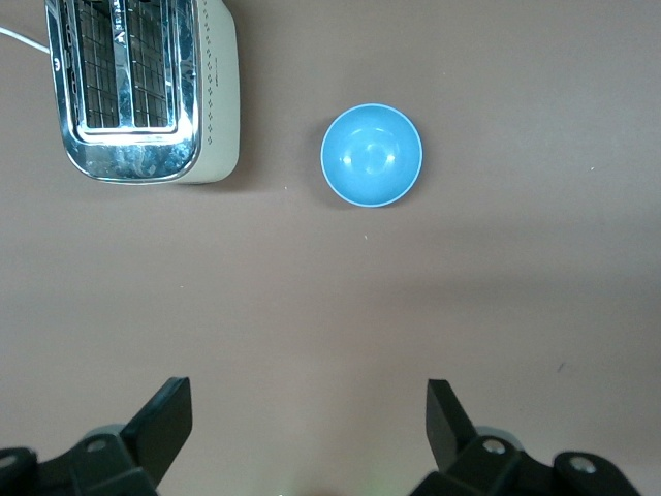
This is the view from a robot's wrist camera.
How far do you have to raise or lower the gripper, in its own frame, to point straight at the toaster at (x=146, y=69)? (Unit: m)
It's 0.236 m up in the gripper's frame.
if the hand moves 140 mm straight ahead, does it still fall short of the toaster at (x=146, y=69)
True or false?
true
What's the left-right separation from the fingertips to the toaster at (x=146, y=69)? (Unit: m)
I'd say 0.194 m left.
